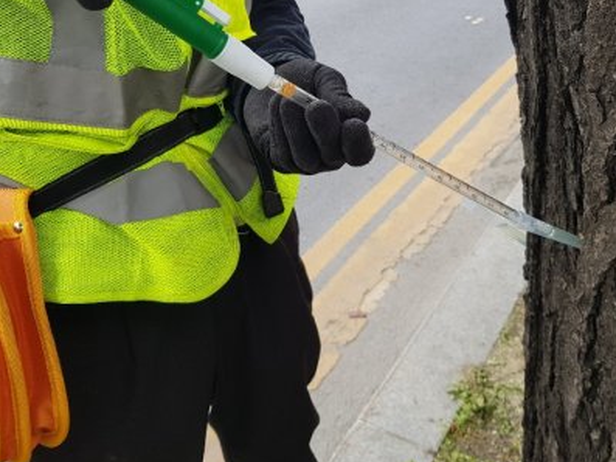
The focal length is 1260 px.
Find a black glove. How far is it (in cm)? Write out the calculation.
Pixel: (311, 123)
Edge pixels: (244, 104), (371, 140)
Apparent size = sqrt((371 - 244)^2 + (140 - 104)^2) = 132 px
Real size: about 10.8 cm
Depth = focal length * real size / apparent size = 1260 * 10.8 / 132 = 103.1 cm
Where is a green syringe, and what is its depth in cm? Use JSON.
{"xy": [253, 70], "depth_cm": 97.1}
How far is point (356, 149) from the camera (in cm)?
100.9
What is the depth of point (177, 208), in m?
1.05
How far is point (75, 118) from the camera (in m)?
0.99
